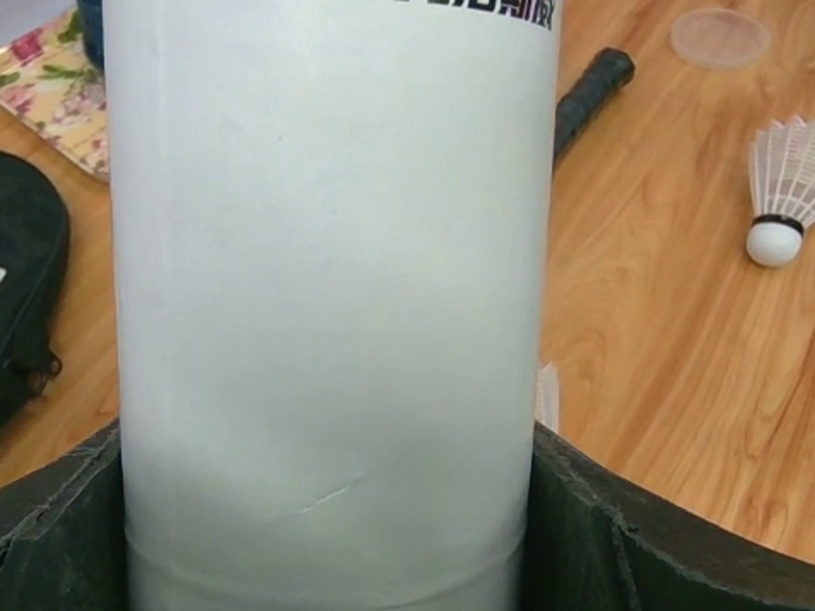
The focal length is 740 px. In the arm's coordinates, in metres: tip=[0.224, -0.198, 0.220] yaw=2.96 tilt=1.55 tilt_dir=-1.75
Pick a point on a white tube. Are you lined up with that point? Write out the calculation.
White tube: pixel (335, 103)
Where the gripper would land if lowered straight down: (329, 422)
Offset right in the image ≈ 0.013 m
Offset up in the image ≈ -0.009 m (measured in the arm's xy plane; from this camera angle, the point appears above the landing spot)
Image right, in the arm's axes = (cos(yaw), sin(yaw)) = (cos(2.96), sin(2.96)) = (-0.984, 0.181)
Image up, in the arm's axes = (-sin(yaw), cos(yaw)) = (-0.181, -0.984)
Move = offset right * image right + offset up * image up = 0.013 * (-0.984, 0.181) + (-0.009) * (-0.181, -0.984) = (-0.011, 0.011) m
Target = tip + move = (0.224, -0.198) + (-0.011, 0.011) = (0.213, -0.187) m
Distance to move = sqrt((-0.011)^2 + 0.011^2) = 0.016 m
Lined up (within 0.02 m)? 0.016 < 0.02, so yes
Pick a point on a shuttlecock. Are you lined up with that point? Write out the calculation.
Shuttlecock: pixel (814, 162)
Where the gripper would land if lowered straight down: (329, 422)
Offset right in the image ≈ 0.243 m
Offset up in the image ≈ 0.245 m
Image right, in the arm's axes = (cos(yaw), sin(yaw)) = (cos(2.96), sin(2.96)) = (-0.984, 0.181)
Image up, in the arm's axes = (-sin(yaw), cos(yaw)) = (-0.181, -0.984)
Move = offset right * image right + offset up * image up = 0.243 * (-0.984, 0.181) + 0.245 * (-0.181, -0.984) = (-0.283, -0.197) m
Target = tip + move = (0.224, -0.198) + (-0.283, -0.197) = (-0.059, -0.395) m
Distance to move = sqrt((-0.283)^2 + (-0.197)^2) = 0.345 m
Lined up (within 0.02 m)? 0.345 >= 0.02, so no
